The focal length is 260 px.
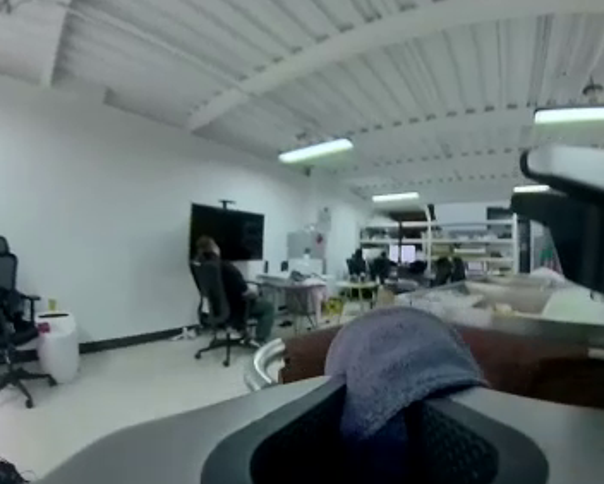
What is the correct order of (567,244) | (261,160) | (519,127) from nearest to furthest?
(567,244) < (519,127) < (261,160)

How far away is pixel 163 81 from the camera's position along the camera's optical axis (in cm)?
260.8

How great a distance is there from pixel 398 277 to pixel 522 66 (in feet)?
8.115

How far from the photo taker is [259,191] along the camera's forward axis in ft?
15.183

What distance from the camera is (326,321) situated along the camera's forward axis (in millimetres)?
4125

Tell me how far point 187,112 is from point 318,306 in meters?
3.384

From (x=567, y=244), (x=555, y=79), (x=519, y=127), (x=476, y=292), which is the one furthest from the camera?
(x=519, y=127)

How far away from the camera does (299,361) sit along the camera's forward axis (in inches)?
12.23

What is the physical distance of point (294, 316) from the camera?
14.184ft

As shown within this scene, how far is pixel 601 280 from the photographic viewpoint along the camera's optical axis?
4.07 inches

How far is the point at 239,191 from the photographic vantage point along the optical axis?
4.321 metres

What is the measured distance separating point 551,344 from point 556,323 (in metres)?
0.042

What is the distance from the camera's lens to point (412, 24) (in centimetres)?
141.4

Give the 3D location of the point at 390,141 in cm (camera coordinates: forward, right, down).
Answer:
(380.7, 135.1, -162.9)

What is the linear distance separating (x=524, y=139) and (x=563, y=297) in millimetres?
4104

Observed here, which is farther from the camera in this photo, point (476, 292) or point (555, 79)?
point (555, 79)

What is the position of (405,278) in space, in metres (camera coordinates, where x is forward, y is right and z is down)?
(2.449, 1.033, 0.381)

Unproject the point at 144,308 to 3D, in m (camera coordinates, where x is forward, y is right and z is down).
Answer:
(3.207, -2.031, 0.818)

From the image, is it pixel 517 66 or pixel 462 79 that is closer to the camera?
pixel 517 66

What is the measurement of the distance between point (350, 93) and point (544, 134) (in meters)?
2.913

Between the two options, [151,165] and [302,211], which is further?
[302,211]

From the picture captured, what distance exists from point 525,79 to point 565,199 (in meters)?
2.996

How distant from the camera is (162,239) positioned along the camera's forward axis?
3410 millimetres
